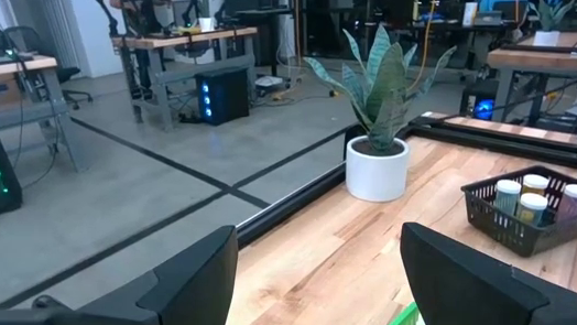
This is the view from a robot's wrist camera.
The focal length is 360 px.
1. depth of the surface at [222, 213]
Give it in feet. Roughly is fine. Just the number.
6
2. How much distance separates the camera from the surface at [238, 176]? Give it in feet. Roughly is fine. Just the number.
8
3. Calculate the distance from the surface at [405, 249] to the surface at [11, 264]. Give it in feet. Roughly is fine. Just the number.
7
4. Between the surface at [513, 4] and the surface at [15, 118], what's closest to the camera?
surface at [15, 118]
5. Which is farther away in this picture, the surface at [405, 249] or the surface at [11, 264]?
surface at [11, 264]
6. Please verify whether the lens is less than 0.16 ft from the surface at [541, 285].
no
